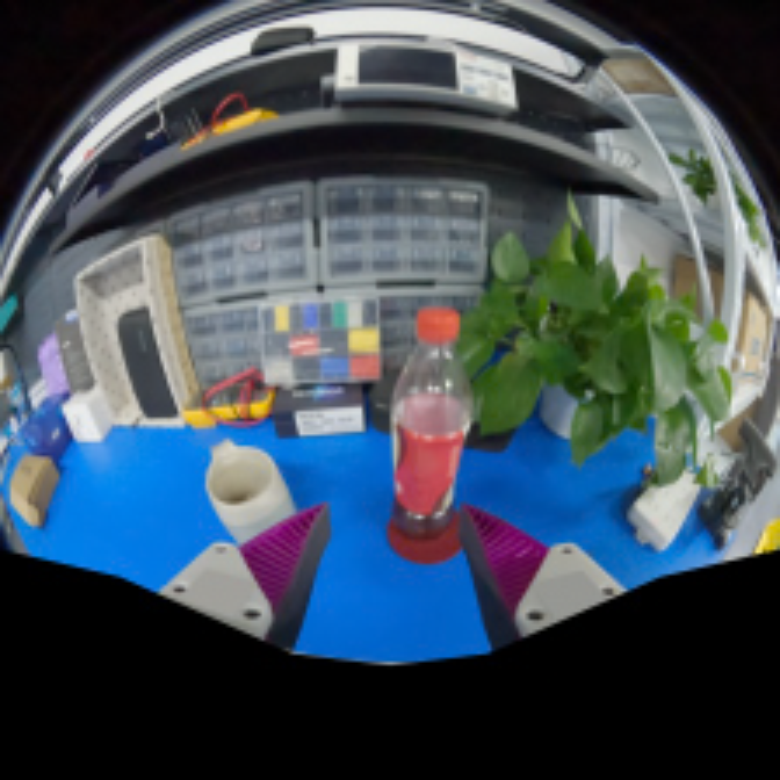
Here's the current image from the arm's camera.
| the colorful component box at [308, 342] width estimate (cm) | 13.2 |
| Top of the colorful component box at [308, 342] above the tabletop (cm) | 18.2 |
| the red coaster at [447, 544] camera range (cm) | 28.6 |
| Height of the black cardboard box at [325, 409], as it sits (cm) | 5.6 |
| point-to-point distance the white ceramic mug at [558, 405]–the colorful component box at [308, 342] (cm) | 40.6 |
